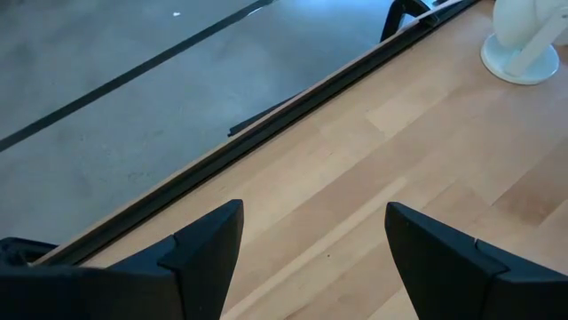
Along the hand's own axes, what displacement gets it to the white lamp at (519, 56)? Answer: Right by 12.1 inches; up by 2.3 inches; forward by 12.6 inches.
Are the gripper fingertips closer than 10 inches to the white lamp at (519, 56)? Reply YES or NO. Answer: NO.
